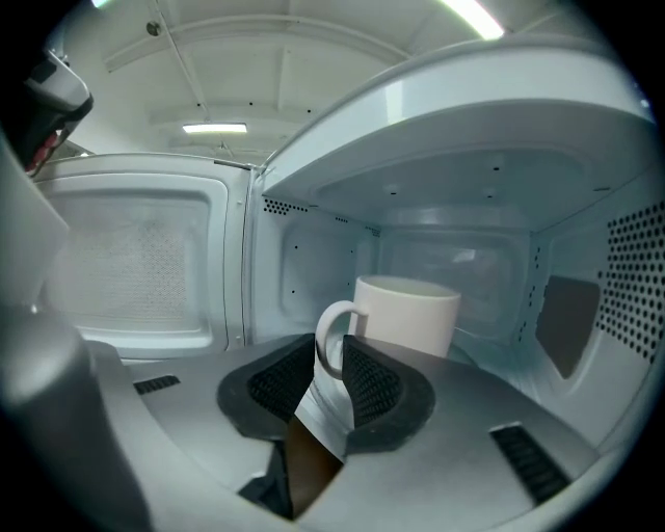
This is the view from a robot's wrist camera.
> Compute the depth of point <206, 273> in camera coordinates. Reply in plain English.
Point <206, 273> sits about 0.5 feet away.
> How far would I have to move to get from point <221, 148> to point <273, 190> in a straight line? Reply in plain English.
They're about 13.3 feet apart.
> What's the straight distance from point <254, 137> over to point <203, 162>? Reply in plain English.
Best guess: 13.0 feet.
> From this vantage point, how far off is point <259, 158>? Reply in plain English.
It's 10.8 feet away.
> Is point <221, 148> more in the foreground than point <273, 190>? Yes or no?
No
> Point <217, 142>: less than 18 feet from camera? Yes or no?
Yes
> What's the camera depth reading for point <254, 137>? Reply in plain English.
Its depth is about 8.8 feet.
